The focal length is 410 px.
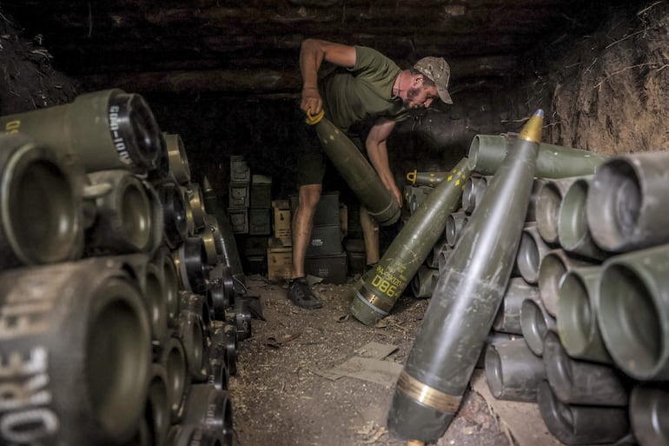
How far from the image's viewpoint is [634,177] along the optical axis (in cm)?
120

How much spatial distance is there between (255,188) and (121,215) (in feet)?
10.8

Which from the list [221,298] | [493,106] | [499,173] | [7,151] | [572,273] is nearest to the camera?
[7,151]

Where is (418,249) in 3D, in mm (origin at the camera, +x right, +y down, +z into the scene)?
(606, 195, 2980)

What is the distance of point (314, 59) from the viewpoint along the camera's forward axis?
10.1 ft

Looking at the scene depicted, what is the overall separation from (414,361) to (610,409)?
2.26 ft

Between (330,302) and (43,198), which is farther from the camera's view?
(330,302)

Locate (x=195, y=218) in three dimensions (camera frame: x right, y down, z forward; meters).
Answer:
(-0.78, -0.02, 2.31)

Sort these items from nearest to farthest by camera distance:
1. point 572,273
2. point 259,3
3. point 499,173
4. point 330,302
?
point 572,273, point 499,173, point 259,3, point 330,302

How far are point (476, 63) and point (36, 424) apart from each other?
177 inches

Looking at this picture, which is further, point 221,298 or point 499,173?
point 221,298

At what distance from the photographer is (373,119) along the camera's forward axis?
3.80 metres

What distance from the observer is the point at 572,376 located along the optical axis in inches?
55.2

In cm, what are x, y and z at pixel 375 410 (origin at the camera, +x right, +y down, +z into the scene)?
(20, 90, 198)

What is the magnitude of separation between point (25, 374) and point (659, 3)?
329cm

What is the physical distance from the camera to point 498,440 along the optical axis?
1.64 metres

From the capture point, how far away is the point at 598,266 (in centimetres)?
135

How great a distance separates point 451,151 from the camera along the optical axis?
4.96 m

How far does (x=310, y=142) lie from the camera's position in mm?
3584

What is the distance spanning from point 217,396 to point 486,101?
4.50 m

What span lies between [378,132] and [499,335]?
2.28m

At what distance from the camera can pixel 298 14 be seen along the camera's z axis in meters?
3.21

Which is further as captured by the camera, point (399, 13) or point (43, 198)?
point (399, 13)
